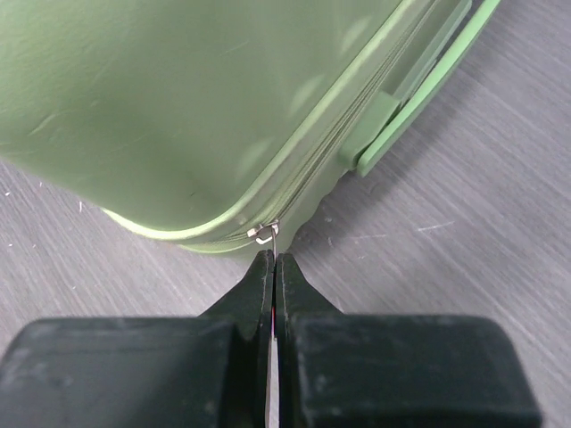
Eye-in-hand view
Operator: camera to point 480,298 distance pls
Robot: It's about 25.1 cm away.
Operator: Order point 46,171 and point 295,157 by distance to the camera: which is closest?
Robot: Point 46,171 is closer to the camera.
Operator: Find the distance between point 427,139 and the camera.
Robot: The depth is 28.5 cm.
